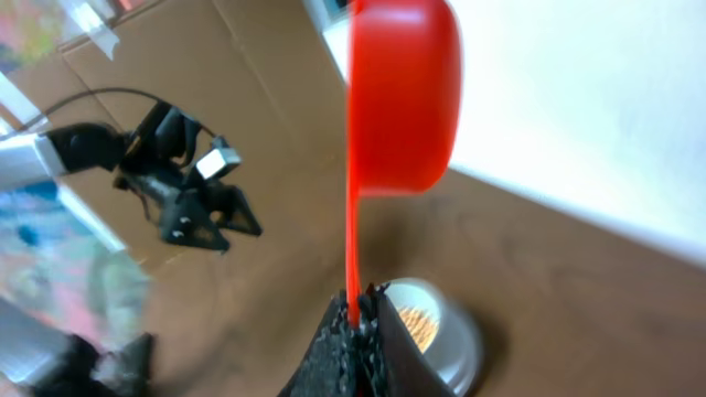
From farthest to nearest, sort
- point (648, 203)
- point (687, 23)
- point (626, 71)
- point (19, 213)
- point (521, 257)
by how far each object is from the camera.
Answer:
point (19, 213), point (521, 257), point (648, 203), point (626, 71), point (687, 23)

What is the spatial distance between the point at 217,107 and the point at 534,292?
914 millimetres

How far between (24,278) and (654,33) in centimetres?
139.4

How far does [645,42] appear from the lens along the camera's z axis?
12.75 inches

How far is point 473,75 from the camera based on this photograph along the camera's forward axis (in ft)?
1.844

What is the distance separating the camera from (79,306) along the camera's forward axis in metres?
1.054

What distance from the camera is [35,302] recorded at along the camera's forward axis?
1.007 m

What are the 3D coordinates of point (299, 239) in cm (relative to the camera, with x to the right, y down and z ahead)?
(-11.7, 10.2, 84.0)

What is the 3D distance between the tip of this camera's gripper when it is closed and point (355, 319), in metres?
0.012

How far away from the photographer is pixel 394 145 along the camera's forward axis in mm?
90

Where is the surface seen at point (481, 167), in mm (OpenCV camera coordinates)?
(255, -57, 689)

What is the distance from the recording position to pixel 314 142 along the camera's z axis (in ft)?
3.793

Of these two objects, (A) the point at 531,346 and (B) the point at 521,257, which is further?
(B) the point at 521,257

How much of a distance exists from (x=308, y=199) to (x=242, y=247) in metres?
0.220

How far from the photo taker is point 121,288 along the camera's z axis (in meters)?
1.082

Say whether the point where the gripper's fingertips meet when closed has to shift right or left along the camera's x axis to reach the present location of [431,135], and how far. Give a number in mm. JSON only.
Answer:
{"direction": "right", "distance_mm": 21}

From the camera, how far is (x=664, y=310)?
372 mm

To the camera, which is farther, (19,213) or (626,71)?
(19,213)

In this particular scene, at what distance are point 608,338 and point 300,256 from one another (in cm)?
55.6

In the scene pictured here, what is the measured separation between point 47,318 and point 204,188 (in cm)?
94.4

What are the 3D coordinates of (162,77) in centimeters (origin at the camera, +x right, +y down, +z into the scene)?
(-49.9, -31.7, 95.0)

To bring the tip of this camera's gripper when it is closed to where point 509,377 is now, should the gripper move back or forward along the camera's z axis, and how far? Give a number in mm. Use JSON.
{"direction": "forward", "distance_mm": 291}

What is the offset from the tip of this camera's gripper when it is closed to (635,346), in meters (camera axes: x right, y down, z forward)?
(0.288, 0.116, 0.261)

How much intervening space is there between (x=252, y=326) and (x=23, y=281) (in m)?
0.797

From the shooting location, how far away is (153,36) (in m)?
0.916

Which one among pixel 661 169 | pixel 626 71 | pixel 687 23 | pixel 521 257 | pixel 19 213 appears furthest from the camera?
pixel 19 213
